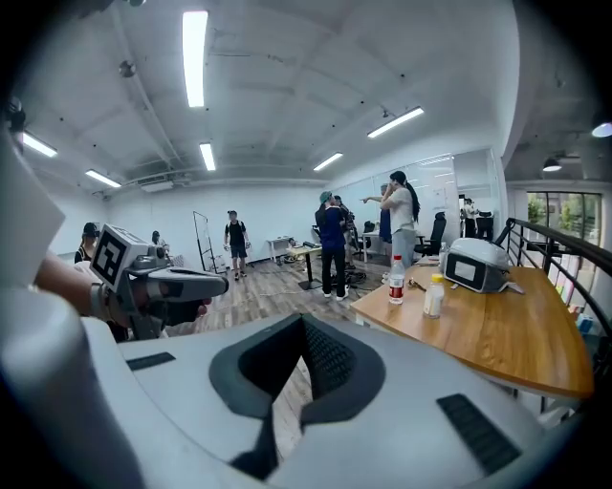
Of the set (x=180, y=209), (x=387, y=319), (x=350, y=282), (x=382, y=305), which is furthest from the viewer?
(x=180, y=209)

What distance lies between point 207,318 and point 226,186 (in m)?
4.066

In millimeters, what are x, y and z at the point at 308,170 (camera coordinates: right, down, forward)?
(100, -2840, 5297)

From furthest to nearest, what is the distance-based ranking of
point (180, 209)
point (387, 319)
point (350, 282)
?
point (180, 209), point (350, 282), point (387, 319)

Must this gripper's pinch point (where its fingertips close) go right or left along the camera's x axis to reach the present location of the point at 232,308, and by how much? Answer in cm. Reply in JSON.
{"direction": "left", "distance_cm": 116.9}

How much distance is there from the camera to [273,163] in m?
4.357

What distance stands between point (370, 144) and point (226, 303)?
537.6 centimetres

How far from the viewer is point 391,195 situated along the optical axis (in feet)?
4.627

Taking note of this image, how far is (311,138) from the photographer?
3795 mm

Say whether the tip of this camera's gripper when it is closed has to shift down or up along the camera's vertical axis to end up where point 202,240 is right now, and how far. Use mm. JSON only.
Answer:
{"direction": "up", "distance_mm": 120}

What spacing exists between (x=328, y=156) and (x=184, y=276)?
5638mm

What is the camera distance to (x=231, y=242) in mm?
3218

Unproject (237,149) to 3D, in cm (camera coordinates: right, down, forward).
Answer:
(-204.0, -280.7, 365.4)

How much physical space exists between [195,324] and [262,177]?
14.505 ft

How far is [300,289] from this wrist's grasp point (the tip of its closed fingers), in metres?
2.587

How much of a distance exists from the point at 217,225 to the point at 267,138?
10.060 ft

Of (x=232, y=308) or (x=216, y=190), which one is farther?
(x=216, y=190)

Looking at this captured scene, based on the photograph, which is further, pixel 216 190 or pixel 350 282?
pixel 216 190

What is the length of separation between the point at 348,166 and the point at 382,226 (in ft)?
11.073

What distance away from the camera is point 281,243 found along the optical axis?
17.124 feet

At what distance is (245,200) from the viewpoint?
4.582 m

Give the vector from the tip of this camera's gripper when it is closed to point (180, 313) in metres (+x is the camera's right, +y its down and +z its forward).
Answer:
(-0.180, 0.052, 0.056)

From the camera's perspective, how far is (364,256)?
11.623 feet

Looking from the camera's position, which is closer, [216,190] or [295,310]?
[295,310]

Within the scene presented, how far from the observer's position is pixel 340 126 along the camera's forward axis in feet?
10.585

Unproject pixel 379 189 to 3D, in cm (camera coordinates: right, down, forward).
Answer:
(211.8, -154.9, 378.3)

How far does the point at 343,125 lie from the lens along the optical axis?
3143mm
